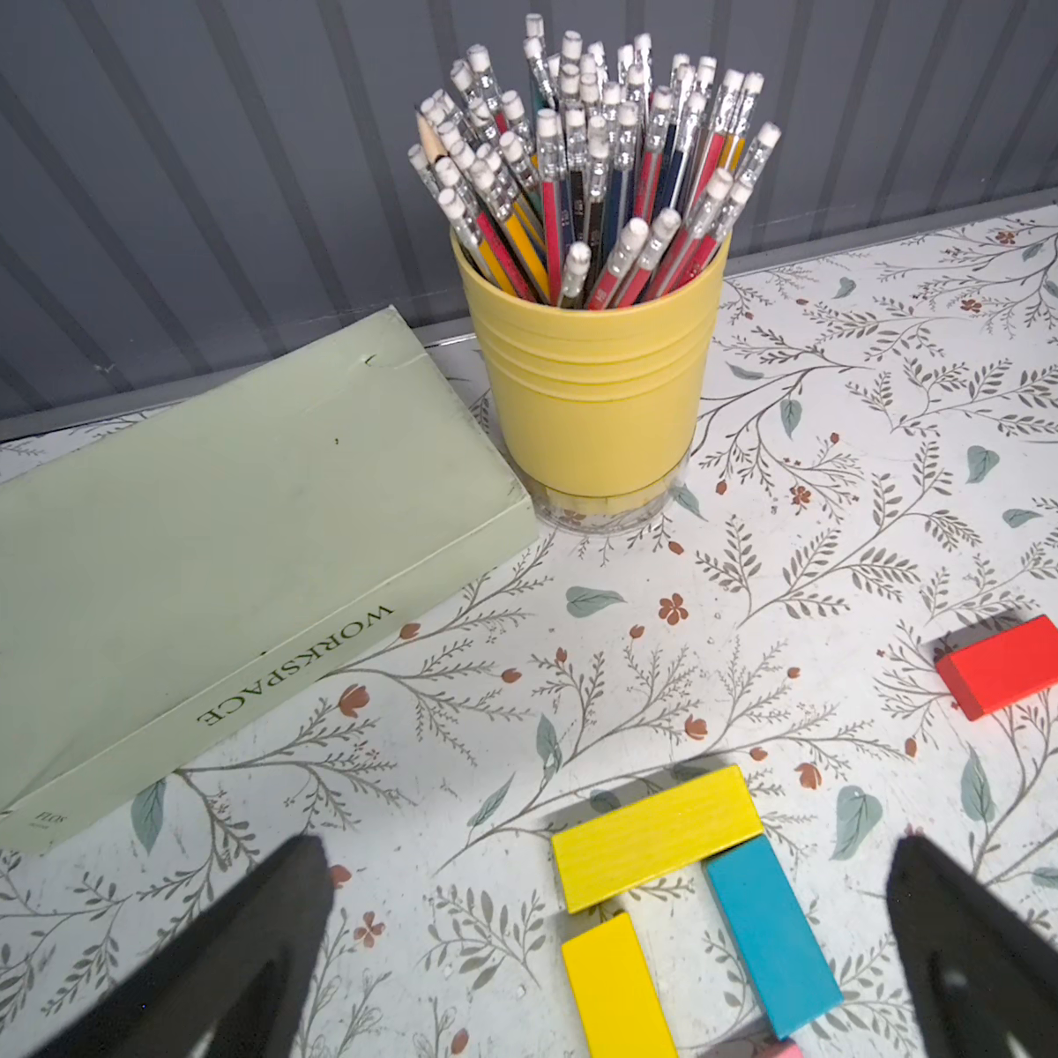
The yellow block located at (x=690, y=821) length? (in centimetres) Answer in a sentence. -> The true length of the yellow block located at (x=690, y=821), not its pixel size, is 8.9 centimetres.
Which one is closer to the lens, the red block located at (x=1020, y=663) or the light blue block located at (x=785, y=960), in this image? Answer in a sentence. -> Comparing how far the red block located at (x=1020, y=663) and the light blue block located at (x=785, y=960) are from the camera, the nearer is the light blue block.
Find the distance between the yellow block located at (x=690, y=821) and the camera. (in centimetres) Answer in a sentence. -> The distance between the lens and the yellow block located at (x=690, y=821) is 26.0 centimetres.
